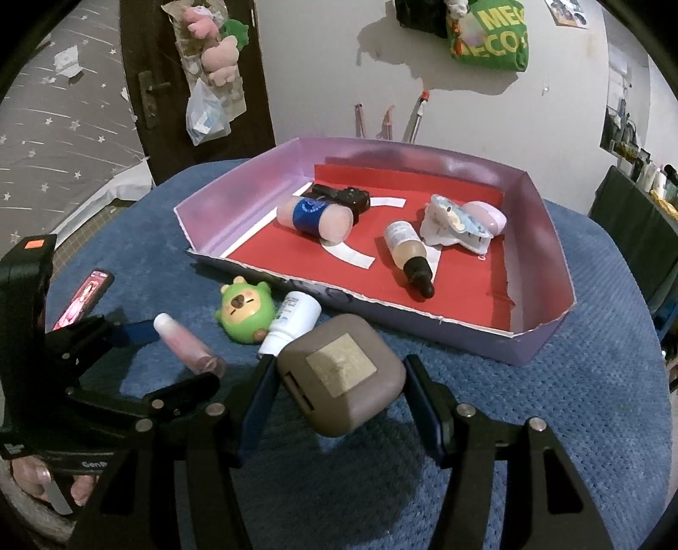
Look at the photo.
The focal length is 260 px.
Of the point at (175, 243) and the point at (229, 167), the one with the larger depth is the point at (229, 167).
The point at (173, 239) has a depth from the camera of 12 inches.
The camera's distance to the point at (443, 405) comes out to 3 inches.
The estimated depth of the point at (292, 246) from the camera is 10 inches.
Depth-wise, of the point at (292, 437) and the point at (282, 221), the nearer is the point at (292, 437).
